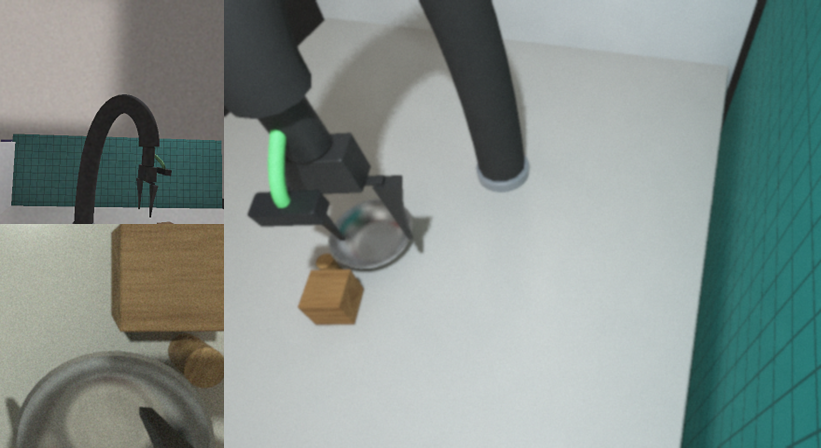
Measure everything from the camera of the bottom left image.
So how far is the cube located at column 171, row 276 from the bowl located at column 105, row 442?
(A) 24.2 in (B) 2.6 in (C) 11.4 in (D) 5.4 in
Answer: (D)
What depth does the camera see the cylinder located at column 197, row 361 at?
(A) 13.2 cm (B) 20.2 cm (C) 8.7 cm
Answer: (B)
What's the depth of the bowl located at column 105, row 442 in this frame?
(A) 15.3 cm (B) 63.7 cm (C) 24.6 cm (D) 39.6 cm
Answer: (C)
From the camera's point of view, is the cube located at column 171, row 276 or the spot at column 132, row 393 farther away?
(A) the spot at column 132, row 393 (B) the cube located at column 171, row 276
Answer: (A)
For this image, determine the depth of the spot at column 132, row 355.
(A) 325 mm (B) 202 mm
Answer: (B)
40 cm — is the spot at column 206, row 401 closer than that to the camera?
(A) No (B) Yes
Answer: (B)
